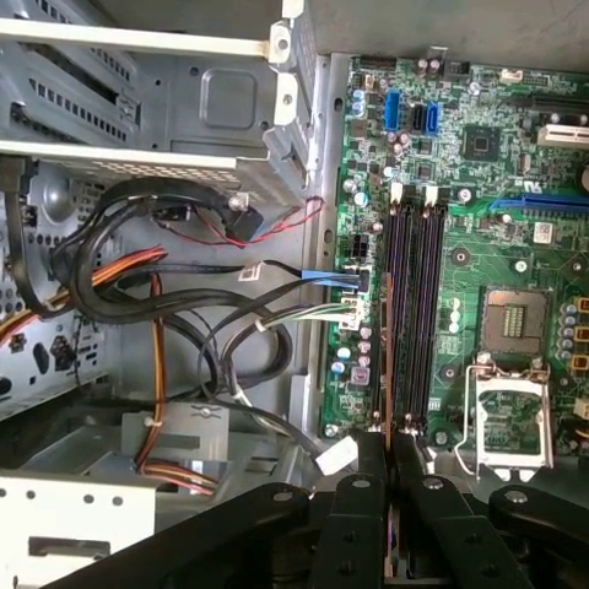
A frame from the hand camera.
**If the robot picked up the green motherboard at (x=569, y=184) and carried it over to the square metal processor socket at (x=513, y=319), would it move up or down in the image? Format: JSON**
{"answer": "down"}

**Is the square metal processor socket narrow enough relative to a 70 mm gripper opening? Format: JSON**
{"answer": true}

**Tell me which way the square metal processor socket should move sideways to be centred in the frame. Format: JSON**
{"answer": "left"}

